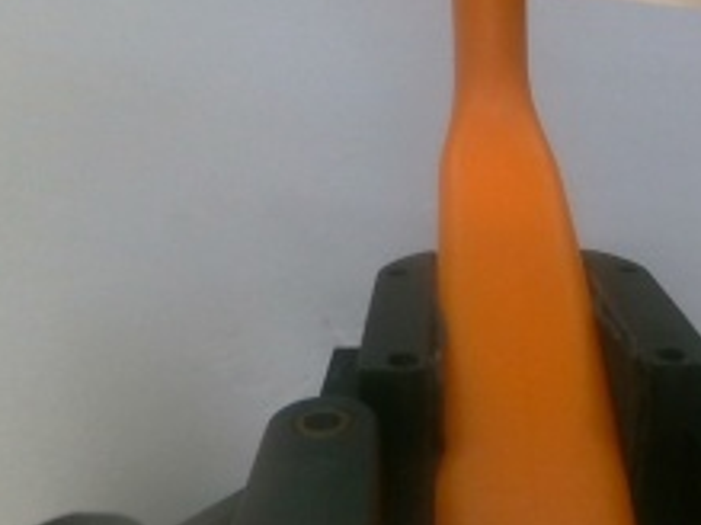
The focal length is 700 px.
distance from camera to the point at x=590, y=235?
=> 20.6 cm
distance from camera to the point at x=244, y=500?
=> 6.2 cm
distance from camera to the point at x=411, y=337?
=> 8.6 cm
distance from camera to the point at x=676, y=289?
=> 18.8 cm
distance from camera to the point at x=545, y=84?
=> 26.8 cm
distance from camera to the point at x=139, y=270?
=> 20.5 cm
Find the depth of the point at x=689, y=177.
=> 22.3 cm
